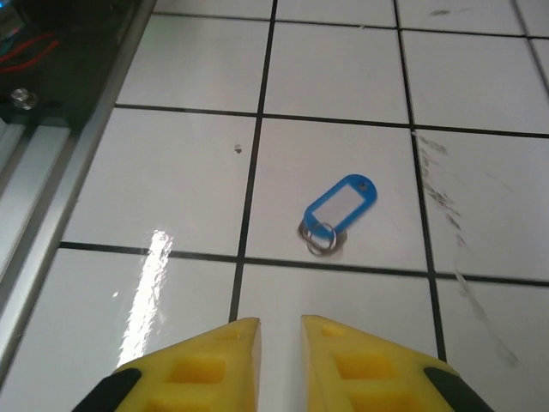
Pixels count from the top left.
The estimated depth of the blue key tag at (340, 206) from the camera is 19.2 cm.
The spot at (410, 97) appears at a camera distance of 23.3 cm.
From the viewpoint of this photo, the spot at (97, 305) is 16.7 cm away.
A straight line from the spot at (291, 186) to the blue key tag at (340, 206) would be 3.1 cm long.
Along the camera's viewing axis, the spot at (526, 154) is 21.2 cm out.
